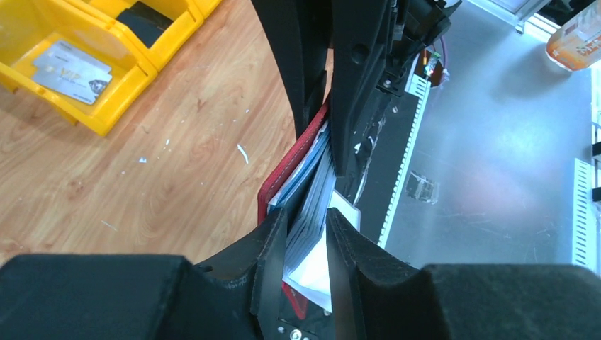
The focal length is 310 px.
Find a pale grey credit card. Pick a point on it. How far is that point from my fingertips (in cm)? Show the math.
Where the fingertips would meet: at (304, 211), depth ≈ 14.9 cm
Pale grey credit card: at (71, 71), depth ≈ 42.7 cm
Ahead = object depth - fingertip depth = 42.7 - 14.9 = 27.8 cm
Right of the fingertips ≈ -33.0 cm
Down from the fingertips ≈ -16.3 cm
Distance = √(ahead² + right² + down²) = √(27.8² + (-33.0)² + (-16.3)²) = 46.1 cm
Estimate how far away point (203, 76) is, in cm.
47.8
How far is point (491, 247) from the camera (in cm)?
49.8
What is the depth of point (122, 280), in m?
0.034
